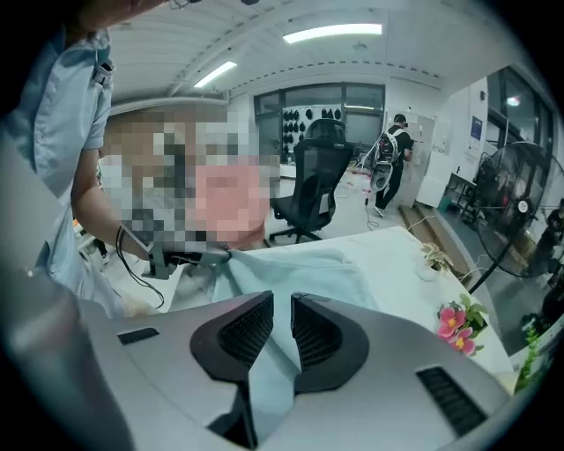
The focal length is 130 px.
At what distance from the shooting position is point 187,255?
20.0cm

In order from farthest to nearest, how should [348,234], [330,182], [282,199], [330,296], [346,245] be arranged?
[348,234] → [282,199] → [330,182] → [346,245] → [330,296]

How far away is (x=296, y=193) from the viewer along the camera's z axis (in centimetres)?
92.9

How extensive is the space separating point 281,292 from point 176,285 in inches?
8.83

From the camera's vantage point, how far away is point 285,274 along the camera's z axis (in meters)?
0.24

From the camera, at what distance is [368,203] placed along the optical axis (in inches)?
88.15

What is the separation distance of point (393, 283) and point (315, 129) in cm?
83.7

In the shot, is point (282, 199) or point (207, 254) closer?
point (207, 254)

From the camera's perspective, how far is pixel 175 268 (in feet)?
0.69

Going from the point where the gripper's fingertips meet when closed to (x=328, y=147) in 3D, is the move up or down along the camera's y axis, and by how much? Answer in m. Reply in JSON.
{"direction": "up", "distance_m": 0.543}

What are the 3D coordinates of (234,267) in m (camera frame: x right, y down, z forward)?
(-0.093, 0.075, 0.243)

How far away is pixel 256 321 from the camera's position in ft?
0.27

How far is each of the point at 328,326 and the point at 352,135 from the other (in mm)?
3697

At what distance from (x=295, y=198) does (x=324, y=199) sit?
0.22m

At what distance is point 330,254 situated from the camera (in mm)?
292

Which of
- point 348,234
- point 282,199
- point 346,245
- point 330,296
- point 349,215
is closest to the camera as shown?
point 330,296

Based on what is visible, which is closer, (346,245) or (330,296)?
(330,296)

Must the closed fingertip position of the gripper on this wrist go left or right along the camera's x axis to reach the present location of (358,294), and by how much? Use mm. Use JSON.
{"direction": "right", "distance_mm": 143}

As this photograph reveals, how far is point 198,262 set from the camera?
20.9 cm

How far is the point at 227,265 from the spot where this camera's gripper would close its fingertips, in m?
0.18

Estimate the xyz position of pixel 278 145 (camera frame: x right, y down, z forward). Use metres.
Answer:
(-0.146, -2.470, 3.592)

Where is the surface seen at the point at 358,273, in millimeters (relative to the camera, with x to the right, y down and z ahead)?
(148, 89, 235)

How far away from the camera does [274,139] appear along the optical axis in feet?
11.64

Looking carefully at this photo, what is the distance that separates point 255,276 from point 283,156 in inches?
161.54

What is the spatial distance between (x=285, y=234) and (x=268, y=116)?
3.90 meters

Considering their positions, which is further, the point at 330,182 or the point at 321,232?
the point at 321,232

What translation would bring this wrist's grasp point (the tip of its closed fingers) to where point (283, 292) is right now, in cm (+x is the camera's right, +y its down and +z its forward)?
(0.8, 5.7, 10.8)
